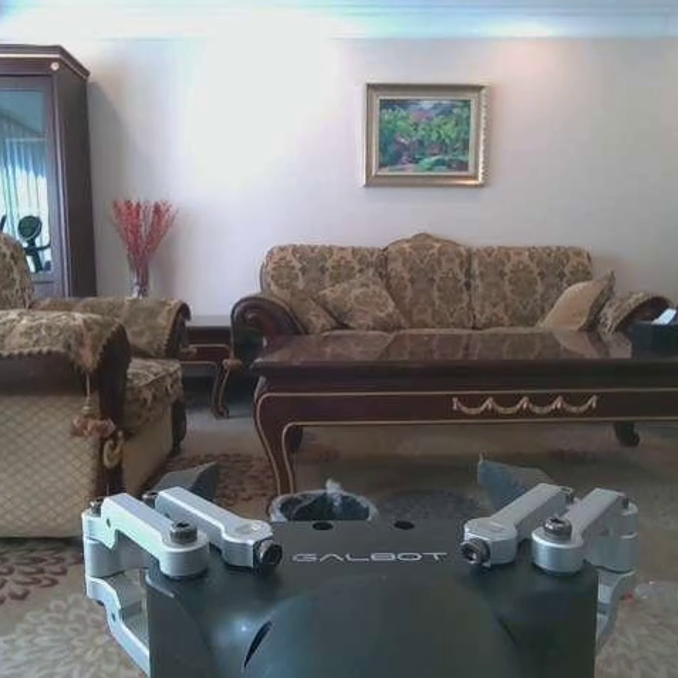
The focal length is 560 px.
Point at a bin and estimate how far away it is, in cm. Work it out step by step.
Location: (323, 505)
Edge pixels: (273, 501), (367, 499)
Size in pixels = sqrt((367 - 273)**2 + (501 - 499)**2) = 94 px
True size ~ 21.0 cm
Distance from the camera = focal length * true size / size in pixels = 560 * 21.0 / 94 = 125.1 cm
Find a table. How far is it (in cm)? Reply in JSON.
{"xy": [519, 381], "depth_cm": 171.1}
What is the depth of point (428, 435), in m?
2.659
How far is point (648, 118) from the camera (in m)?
3.636
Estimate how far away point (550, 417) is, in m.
1.734
